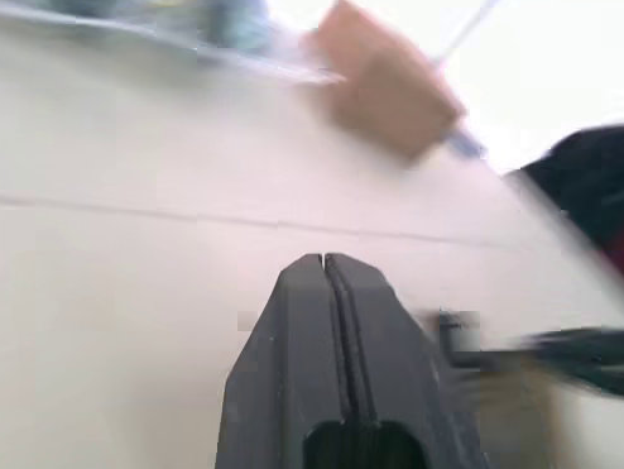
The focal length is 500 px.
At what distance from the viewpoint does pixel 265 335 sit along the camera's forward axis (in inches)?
2.83

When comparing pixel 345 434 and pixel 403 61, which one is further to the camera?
pixel 403 61

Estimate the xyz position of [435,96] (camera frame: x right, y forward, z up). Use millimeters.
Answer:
(123, 509, 139)

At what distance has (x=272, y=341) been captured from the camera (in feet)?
0.23

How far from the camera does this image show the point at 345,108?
0.49 m

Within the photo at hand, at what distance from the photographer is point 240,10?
0.36m

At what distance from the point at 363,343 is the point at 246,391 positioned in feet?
0.05

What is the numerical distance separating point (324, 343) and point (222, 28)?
0.34m

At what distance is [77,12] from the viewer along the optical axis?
302 mm

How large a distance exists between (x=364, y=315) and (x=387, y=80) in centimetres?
44.9

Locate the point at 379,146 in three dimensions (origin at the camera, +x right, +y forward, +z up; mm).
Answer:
(71, 532, 93)

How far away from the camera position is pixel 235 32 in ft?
1.19

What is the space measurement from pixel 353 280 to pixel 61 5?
1.013ft

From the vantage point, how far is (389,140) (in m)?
0.53

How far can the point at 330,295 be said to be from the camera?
77mm

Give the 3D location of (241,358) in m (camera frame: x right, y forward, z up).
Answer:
(-0.010, 0.071, -0.018)

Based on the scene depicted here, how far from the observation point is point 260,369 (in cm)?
6.6

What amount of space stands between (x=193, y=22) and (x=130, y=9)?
0.144 ft

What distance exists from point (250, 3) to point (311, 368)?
1.210 ft
